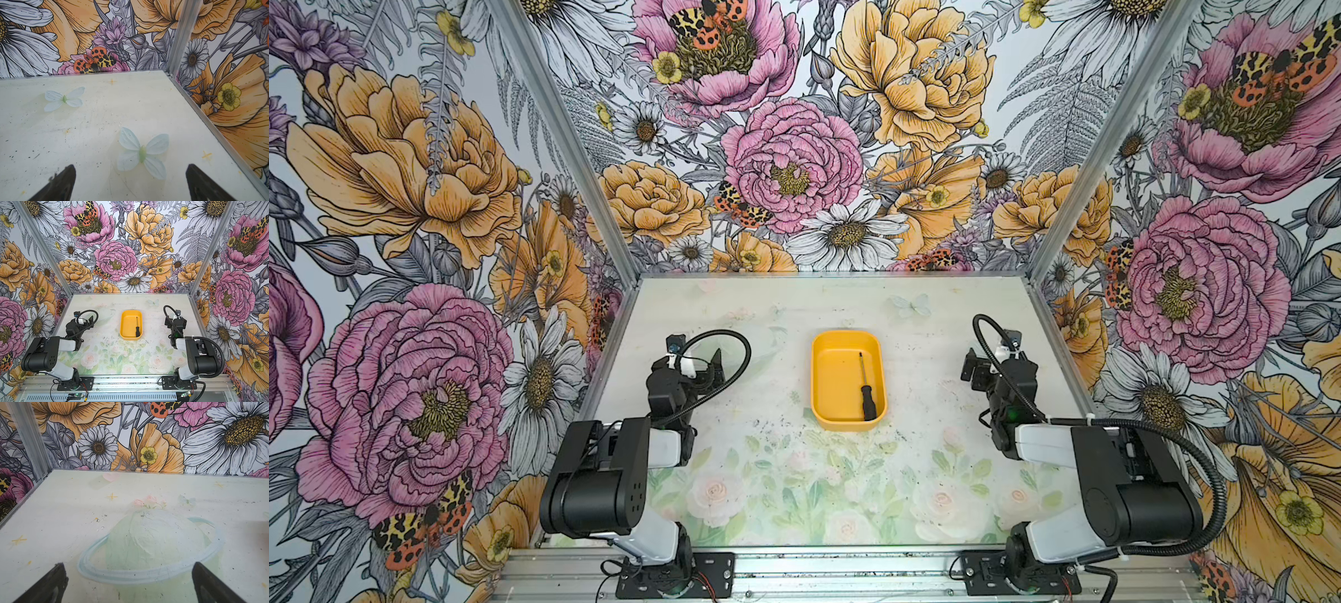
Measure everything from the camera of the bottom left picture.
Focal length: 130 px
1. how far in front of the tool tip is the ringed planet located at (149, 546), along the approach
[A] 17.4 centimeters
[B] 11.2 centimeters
B
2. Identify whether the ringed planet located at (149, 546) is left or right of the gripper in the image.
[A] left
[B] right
B
